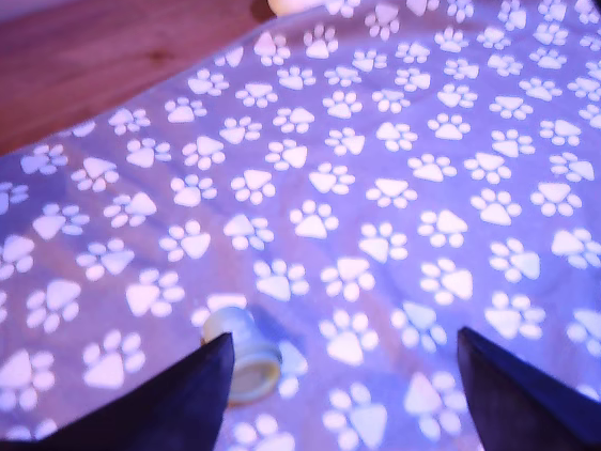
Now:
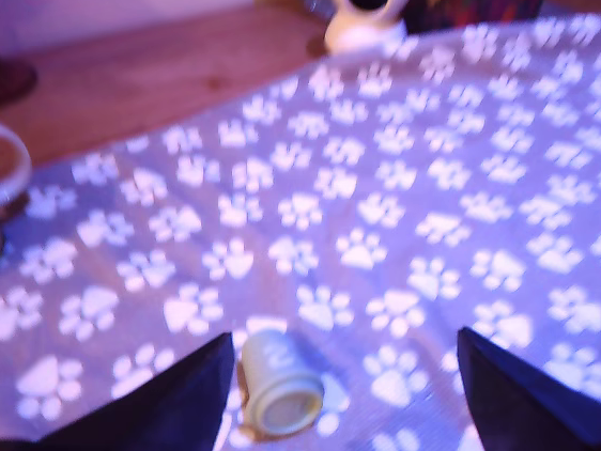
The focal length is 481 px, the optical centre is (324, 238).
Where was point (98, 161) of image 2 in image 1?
[46, 150]
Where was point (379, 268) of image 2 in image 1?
[332, 236]
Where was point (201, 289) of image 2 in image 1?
[161, 272]
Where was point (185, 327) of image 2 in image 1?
[148, 310]
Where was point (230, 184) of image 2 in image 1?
[181, 163]
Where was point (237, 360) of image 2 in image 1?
[201, 337]
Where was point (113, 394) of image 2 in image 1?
[87, 381]
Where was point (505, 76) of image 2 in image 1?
[450, 28]
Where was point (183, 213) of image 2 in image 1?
[136, 197]
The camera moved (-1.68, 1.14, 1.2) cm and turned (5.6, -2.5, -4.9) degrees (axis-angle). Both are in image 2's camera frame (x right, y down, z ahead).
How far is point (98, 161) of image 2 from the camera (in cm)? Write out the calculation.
In image 1: (46, 150)
Lens distortion: small
Without the rotation = (46, 150) rotated by (-5.6, 2.5, 4.9) degrees = (83, 178)
Parallax in y = 178 - 161 = 17 px
Pixels from centre = 178 - 238 = -60 px
Depth = (focal length * move down - pixels from centre * move ahead) / parallax = (481 * 1.14 - (-60) * 1.2) / 17 = (548.34 - (-72)) / 17 = 620.34 / 17 = 36.5 cm
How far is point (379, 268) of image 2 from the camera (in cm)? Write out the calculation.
In image 1: (332, 236)
Lens distortion: small
Without the rotation = (332, 236) rotated by (-5.6, 2.5, 4.9) degrees = (351, 285)
Parallax in x = 351 - 379 = -28 px
Pixels from centre = 351 - 324 = 27 px
Depth = (focal length * move right - pixels from centre * move ahead) / parallax = (481 * (-1.68) - 27 * 1.2) / (-28) = (-808.08 - 32.4) / (-28) = -840.48 / (-28) = 30.0 cm
